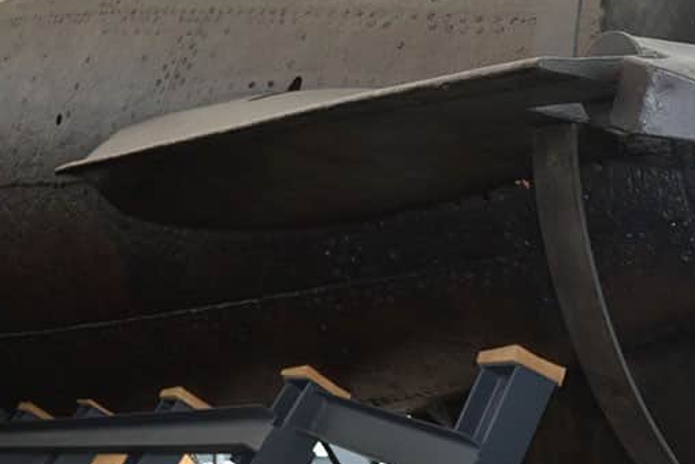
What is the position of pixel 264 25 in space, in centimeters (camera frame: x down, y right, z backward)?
(-59, -24, -351)

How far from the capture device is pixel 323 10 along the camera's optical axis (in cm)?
339

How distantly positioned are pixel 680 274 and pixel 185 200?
4.17 ft

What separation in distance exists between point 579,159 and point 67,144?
1980 mm

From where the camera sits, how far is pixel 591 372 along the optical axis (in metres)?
2.39

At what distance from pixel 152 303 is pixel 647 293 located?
63.4 inches

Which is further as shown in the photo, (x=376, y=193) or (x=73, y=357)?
(x=73, y=357)

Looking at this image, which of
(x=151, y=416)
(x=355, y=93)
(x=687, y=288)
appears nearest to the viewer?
(x=355, y=93)

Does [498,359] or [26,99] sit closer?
[498,359]

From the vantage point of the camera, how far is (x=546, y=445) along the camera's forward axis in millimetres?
3197

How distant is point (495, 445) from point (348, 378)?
110 cm

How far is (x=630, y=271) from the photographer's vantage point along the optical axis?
9.07 ft

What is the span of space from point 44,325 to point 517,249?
1.99m

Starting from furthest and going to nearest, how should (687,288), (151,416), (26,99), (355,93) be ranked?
(26,99) → (151,416) → (687,288) → (355,93)

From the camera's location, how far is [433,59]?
3044 mm

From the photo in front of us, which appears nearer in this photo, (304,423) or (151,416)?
(304,423)

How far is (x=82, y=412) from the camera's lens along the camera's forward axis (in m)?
4.20

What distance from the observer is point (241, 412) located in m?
2.98

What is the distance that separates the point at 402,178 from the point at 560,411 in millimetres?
828

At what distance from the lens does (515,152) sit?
2.61 metres

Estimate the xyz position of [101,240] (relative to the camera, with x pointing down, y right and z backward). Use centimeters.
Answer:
(2, -74, -378)

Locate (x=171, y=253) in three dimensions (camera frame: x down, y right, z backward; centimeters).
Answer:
(6, -50, -361)

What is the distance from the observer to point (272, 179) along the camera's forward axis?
2833 mm
